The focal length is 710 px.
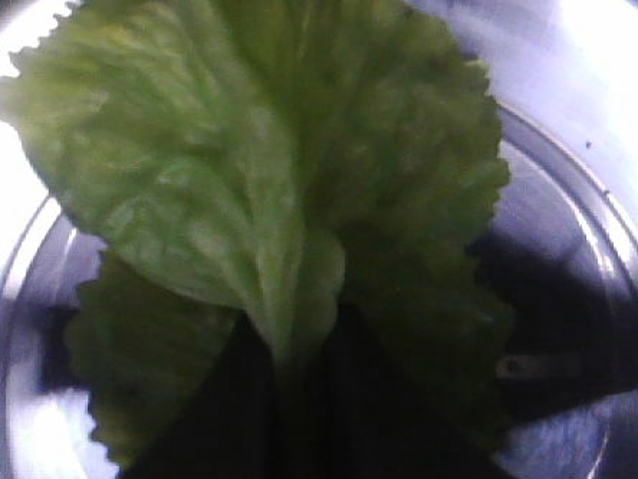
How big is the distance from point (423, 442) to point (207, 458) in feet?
0.075

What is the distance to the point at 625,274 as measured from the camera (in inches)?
5.15

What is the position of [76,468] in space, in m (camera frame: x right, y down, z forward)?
(-0.046, 0.043, 0.138)

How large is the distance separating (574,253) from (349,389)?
0.060 m

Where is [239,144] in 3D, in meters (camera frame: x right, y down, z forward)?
(-0.011, -0.013, 0.097)

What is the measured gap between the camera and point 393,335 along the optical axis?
11.9 cm

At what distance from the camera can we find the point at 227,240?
4.07 inches

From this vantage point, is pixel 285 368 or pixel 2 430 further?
pixel 2 430

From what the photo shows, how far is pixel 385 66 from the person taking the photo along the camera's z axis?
0.104 meters

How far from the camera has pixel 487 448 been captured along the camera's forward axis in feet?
0.422

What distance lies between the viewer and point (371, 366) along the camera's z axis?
0.317 feet

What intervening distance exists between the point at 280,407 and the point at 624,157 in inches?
2.92

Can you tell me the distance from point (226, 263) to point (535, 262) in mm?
59

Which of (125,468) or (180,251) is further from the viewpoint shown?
(125,468)

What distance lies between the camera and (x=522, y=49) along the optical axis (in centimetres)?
12.4

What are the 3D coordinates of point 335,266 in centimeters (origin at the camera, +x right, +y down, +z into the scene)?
(0.2, 0.4, 10.1)

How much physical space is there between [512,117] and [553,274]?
1.15 inches

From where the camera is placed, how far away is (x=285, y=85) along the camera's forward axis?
0.308 ft

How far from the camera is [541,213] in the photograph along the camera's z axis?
130mm

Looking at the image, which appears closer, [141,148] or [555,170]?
[141,148]

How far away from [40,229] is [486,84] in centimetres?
8.3
